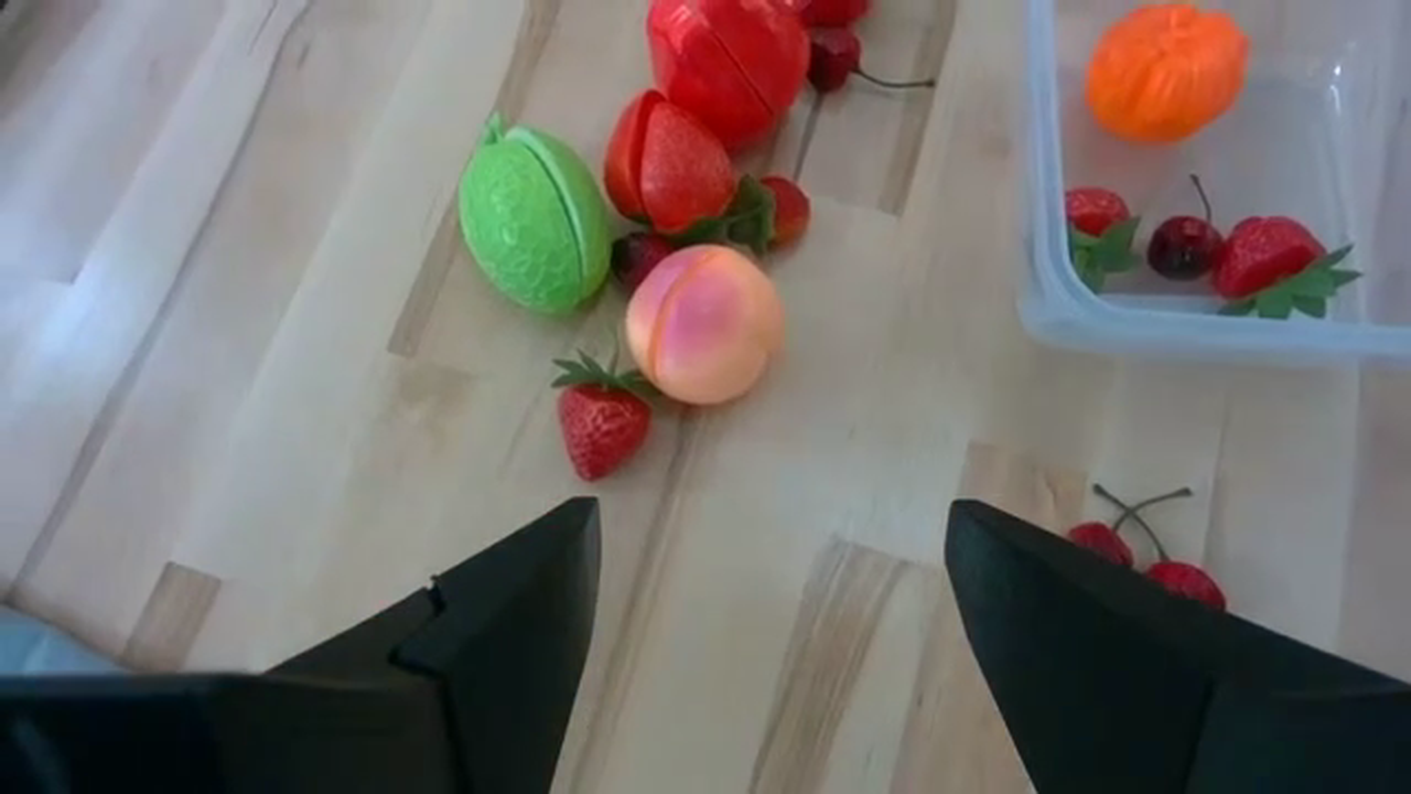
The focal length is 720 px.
Prompt: Does the tupperware fall inside the left half of the frame? Return JSON.
Response: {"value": "no"}

Prompt: From this camera angle, which side of the little red strawberry near (790, 199) should you search to find the tupperware: right or left? Return JSON.
Response: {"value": "right"}

Prompt: If the photo were rotated 90 degrees counterclockwise, would the little red strawberry near (790, 199) appear below or above the green fruit near (536, 230)? Return JSON.
Response: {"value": "above"}

